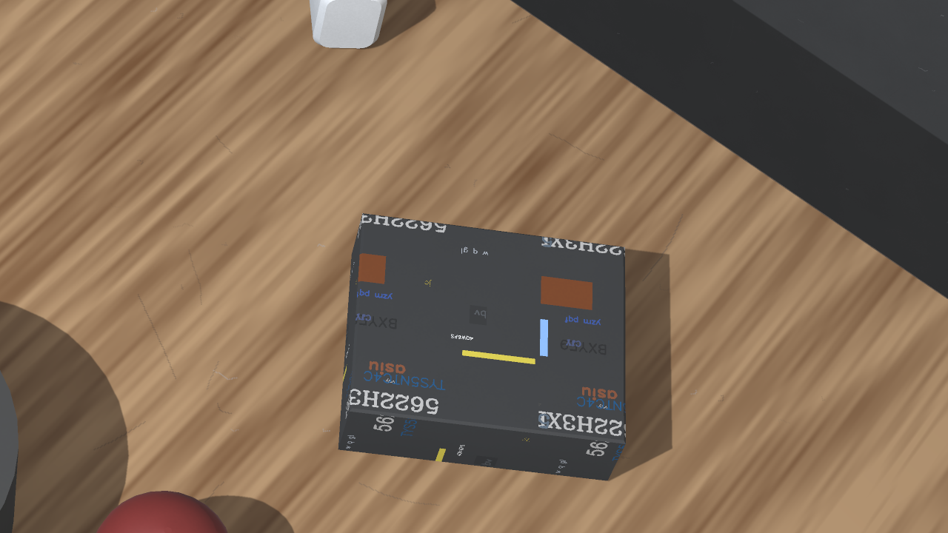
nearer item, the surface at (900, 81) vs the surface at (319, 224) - The surface at (319, 224)
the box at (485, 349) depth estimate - 31.4 inches
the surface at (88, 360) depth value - 31.5 inches
